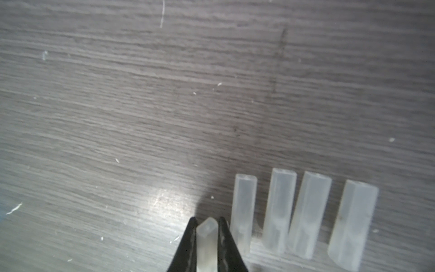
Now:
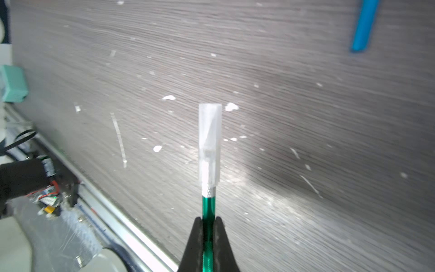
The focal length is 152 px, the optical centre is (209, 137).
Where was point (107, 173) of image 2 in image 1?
out of view
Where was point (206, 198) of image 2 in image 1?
moved
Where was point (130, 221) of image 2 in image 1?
out of view
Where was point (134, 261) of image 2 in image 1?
out of view
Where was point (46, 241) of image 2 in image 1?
out of view
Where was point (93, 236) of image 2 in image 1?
out of view
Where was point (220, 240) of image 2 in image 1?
on the gripper
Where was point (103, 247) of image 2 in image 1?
out of view
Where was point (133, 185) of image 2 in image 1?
out of view
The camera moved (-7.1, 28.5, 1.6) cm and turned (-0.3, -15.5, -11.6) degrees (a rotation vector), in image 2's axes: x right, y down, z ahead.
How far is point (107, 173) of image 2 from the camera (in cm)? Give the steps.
Same point in image 1: out of view, so can't triangulate
Depth by eye ~ 24.9 cm
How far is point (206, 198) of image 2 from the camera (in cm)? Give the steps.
Same point in image 1: it moved, so can't triangulate
Depth by eye ~ 8.5 cm
